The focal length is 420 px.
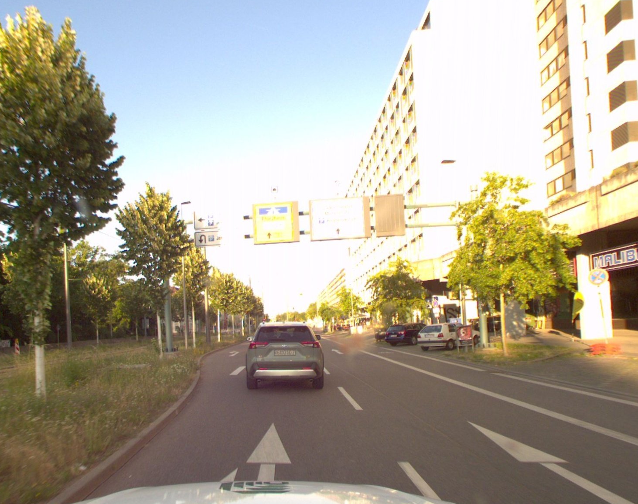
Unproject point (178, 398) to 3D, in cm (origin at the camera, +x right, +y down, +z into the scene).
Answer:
(-286, 290, 791)

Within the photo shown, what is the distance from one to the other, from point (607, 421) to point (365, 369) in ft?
28.3

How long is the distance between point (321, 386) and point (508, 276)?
9.77 m

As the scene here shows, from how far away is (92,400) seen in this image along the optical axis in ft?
20.4

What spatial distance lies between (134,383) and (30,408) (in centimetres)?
292

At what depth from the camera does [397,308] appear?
109ft

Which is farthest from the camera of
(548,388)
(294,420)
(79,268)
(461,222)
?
(79,268)

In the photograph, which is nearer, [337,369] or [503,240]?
[337,369]

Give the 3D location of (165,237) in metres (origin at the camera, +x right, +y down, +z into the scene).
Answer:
(-6.38, -0.60, 16.92)

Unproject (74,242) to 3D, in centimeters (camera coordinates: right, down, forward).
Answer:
(-481, -22, 773)

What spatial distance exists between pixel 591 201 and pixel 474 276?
704 cm

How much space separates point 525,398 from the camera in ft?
29.1

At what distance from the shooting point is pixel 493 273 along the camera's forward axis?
17118mm

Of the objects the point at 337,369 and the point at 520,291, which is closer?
the point at 337,369

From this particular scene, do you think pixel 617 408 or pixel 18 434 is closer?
pixel 18 434

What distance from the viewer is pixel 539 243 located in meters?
16.2

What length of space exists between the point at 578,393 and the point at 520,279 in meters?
6.85

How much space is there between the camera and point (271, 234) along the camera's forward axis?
2042cm

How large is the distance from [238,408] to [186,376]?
3.71 metres

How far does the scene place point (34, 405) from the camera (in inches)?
231

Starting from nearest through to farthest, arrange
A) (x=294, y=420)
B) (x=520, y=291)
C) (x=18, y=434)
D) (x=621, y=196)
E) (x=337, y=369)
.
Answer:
(x=18, y=434), (x=294, y=420), (x=337, y=369), (x=520, y=291), (x=621, y=196)

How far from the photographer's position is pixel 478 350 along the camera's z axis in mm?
20462

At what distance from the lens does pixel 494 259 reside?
1815 cm
